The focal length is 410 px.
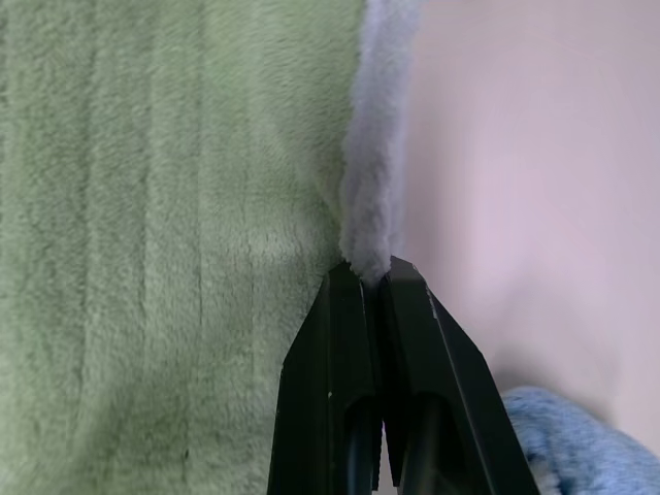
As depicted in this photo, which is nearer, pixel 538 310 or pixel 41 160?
pixel 41 160

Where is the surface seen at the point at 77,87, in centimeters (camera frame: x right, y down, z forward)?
(-5.1, -3.3, 8.3)

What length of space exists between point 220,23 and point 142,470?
9.6cm

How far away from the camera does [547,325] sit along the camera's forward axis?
18.8cm

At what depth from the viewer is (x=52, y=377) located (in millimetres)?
75

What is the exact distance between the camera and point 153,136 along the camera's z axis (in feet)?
0.28

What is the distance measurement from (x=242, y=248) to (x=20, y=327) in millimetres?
44

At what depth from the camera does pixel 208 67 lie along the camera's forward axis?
90 millimetres

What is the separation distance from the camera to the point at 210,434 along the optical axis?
82 mm

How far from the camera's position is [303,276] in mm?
95

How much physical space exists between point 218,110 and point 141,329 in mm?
49

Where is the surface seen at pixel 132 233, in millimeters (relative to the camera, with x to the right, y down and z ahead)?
(-39, -3, 82)

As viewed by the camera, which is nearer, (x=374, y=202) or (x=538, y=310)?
(x=374, y=202)

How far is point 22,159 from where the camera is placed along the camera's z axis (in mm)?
77

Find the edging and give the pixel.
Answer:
(371, 155)

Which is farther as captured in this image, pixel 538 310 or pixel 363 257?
pixel 538 310

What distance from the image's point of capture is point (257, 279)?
9.1cm
